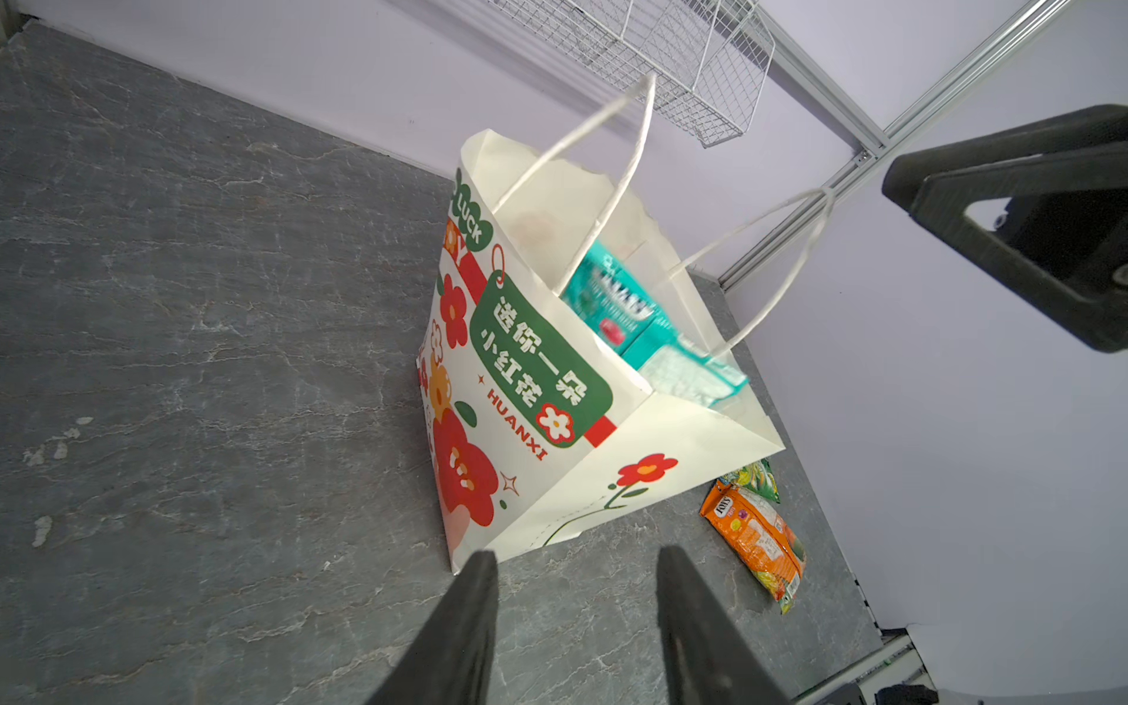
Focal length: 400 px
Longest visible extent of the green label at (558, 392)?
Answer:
94 mm
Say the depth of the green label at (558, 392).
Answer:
214 mm
